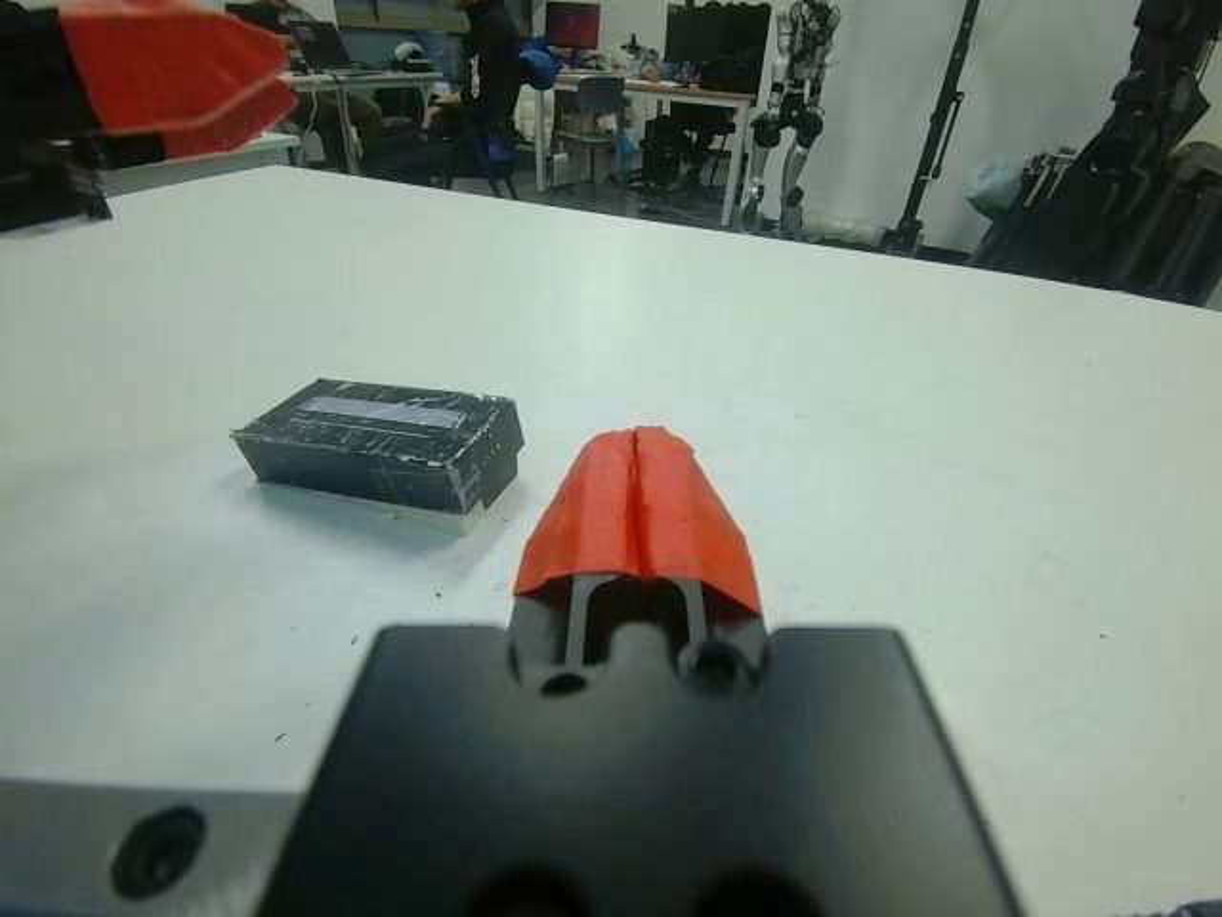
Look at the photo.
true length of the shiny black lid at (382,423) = 12.0 cm
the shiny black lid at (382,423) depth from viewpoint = 25.2 cm
